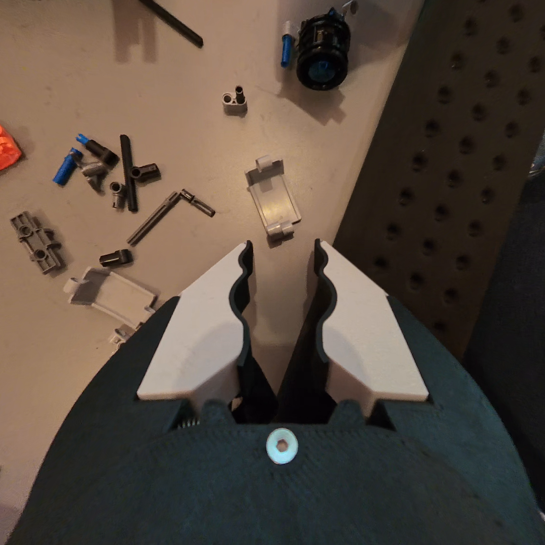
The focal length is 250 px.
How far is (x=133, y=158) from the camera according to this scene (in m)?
0.163

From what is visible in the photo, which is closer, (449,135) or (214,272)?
(214,272)

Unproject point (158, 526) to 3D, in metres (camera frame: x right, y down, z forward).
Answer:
(-0.018, 0.040, 0.041)

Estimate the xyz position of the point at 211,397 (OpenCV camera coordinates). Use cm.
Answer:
(-1.6, 3.2, 6.7)

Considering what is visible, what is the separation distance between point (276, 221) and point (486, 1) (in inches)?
7.05

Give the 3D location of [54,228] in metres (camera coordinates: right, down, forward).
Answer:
(-0.134, -0.028, 0.163)

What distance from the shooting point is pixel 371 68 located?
6.45 inches

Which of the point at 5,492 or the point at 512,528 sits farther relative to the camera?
the point at 5,492

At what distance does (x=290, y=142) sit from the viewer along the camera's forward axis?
164 millimetres

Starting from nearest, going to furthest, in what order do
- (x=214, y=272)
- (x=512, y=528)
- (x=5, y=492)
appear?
(x=512, y=528)
(x=214, y=272)
(x=5, y=492)

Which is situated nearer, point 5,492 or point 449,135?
point 449,135

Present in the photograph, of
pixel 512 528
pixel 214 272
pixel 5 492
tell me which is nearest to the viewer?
pixel 512 528

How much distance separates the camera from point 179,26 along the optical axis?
0.158m

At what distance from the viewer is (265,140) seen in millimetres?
164

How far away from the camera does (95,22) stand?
162 millimetres

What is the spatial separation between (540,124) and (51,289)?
0.315 m

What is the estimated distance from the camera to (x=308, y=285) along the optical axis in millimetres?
165

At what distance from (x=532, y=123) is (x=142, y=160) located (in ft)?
0.789

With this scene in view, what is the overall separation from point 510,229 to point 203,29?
23.9 centimetres

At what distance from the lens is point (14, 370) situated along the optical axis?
0.164 meters

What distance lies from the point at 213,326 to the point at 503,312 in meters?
0.183

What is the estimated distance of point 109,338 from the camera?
157mm

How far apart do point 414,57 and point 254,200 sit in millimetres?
130
